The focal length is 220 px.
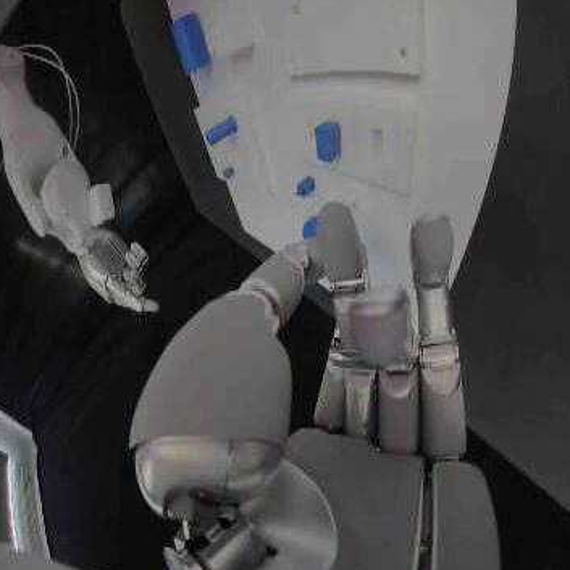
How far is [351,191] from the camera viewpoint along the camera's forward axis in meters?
0.184

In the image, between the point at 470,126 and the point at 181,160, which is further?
the point at 181,160

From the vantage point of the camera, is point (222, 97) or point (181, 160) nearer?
point (222, 97)

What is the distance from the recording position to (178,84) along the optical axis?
1.106 feet

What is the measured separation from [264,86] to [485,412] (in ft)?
1.314

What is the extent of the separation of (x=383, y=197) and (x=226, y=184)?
342 millimetres

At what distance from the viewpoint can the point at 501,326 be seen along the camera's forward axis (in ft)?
0.407

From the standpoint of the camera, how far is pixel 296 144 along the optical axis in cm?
20.0

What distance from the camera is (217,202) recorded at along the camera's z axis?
53.5cm

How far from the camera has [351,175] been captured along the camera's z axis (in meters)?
0.173

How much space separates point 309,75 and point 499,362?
0.271 metres

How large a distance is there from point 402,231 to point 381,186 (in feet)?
0.117

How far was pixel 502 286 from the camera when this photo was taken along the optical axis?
0.363ft

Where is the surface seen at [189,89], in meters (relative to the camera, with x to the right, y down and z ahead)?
(-0.176, -0.281, 0.318)

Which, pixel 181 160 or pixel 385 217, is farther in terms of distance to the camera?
pixel 181 160

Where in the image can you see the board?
[449, 15]

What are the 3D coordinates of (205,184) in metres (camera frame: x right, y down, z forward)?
(-0.204, -0.206, 0.523)

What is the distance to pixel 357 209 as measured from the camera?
190 mm
